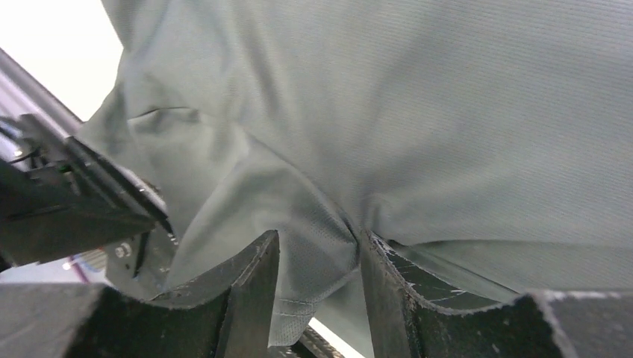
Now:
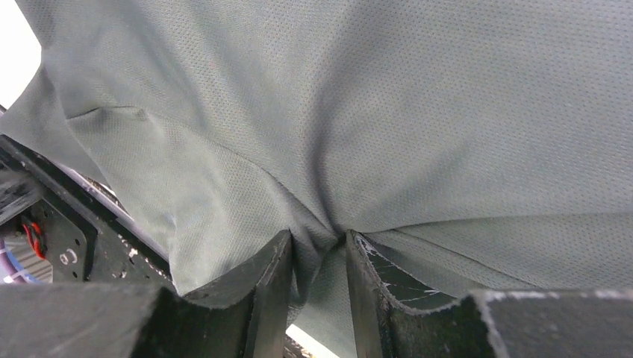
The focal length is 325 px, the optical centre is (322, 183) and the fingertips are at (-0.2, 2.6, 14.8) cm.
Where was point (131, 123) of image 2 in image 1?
[184, 124]
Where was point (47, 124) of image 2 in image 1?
[117, 133]
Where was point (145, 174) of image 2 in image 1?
[192, 173]
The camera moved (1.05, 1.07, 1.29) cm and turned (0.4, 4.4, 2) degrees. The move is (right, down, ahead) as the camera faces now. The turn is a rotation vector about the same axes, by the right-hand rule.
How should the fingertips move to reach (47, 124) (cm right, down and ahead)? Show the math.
Match in image 1: (117, 133)
Lens distortion: small
Without the rotation = (117, 133) rotated by (-0.4, -4.4, -2) degrees = (79, 141)
Parallax in x = 79 − 47 = 32 px
Pixels from centre = 79 − 322 = -243 px
Depth = (focal length × move right − pixels from centre × move ahead) / parallax = (325 × 1.05 − (-243) × 1.29) / 32 = (341.25 − (-313.47)) / 32 = 654.72 / 32 = 20.5 cm
Right of the camera ≈ -17.6 cm
Down from the camera ≈ -3.7 cm
From the fingertips = (right, down, depth) − fingertips = (-17.6, -3.7, 20.5) − (-0.2, 2.6, 14.8) = (-17.4, -6.3, 5.7) cm
If I closed now, would that point be between the fingertips? no
